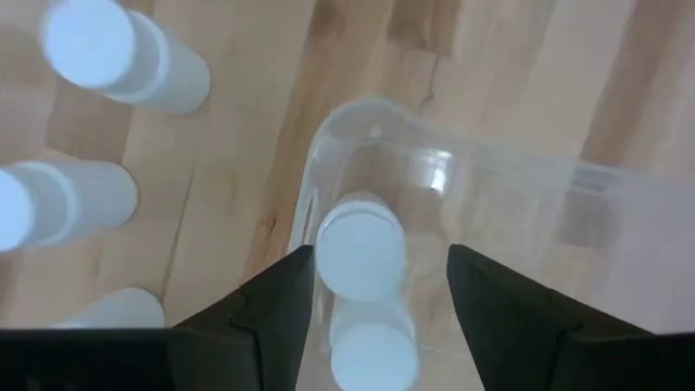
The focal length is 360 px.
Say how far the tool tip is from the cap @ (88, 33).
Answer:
5.5 inches
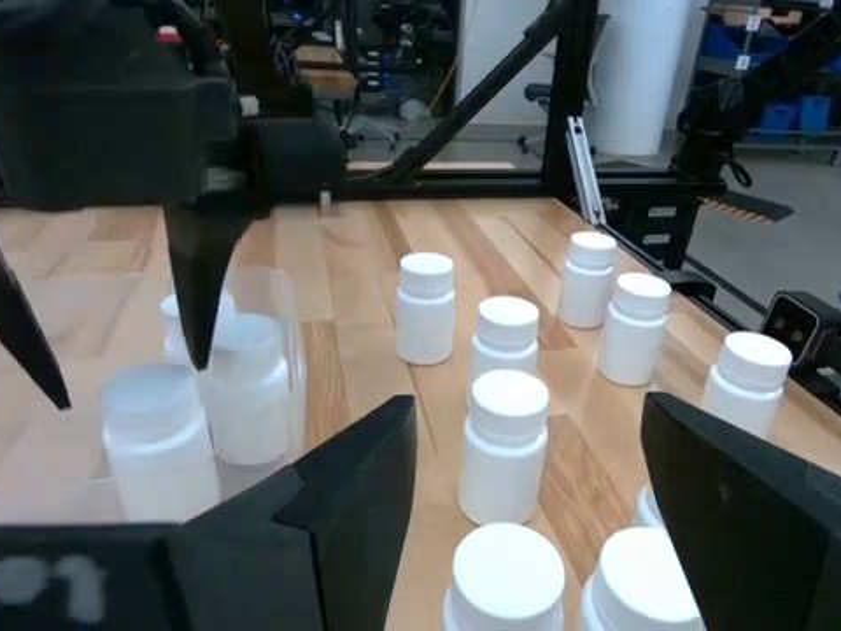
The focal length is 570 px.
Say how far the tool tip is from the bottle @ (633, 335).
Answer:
11.0 inches
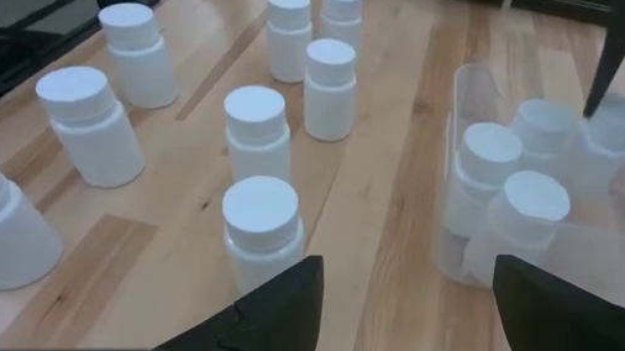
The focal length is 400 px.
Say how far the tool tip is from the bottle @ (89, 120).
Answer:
8.9 inches
